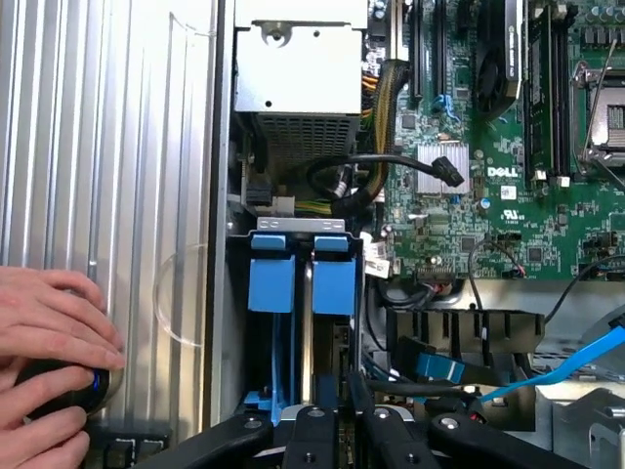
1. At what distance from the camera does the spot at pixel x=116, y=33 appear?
About 14.7 inches.
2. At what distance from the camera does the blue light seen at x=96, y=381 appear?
About 12.7 inches.
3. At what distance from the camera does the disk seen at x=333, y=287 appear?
About 7.7 inches.
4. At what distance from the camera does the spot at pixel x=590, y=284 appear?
About 13.6 inches.
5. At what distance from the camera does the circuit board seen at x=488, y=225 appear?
About 13.2 inches.
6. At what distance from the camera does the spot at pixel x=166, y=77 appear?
About 14.6 inches.
